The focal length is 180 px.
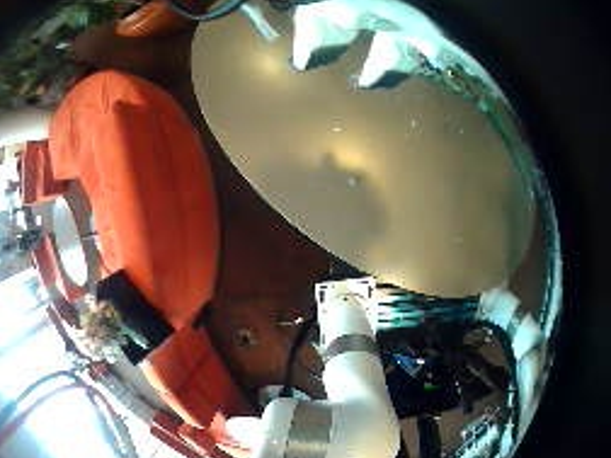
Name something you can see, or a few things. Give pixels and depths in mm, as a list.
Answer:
- orange-red chair (144, 182): 474 mm

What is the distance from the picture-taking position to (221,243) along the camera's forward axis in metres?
1.083

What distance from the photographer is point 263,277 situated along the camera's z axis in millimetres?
1100

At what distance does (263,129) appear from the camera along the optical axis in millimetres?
284

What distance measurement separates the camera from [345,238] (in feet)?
0.992

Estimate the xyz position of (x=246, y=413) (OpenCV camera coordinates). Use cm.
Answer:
(-42.9, 181.5, 113.8)

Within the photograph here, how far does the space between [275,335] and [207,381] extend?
0.704 meters

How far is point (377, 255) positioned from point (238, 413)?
1937 millimetres

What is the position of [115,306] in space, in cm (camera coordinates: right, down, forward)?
(-66.7, 24.4, 36.4)

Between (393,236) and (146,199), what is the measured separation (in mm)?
702

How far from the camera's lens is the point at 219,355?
1.231 metres

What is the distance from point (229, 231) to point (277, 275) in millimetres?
410

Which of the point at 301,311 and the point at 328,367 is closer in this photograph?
the point at 328,367

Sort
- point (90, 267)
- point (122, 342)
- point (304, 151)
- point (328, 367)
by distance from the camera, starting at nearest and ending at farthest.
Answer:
1. point (328, 367)
2. point (304, 151)
3. point (122, 342)
4. point (90, 267)

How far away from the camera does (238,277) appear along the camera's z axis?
3.641 feet

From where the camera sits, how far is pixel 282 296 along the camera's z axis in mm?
1112

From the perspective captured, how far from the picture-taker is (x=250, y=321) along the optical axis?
1157 mm

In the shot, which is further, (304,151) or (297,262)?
(297,262)
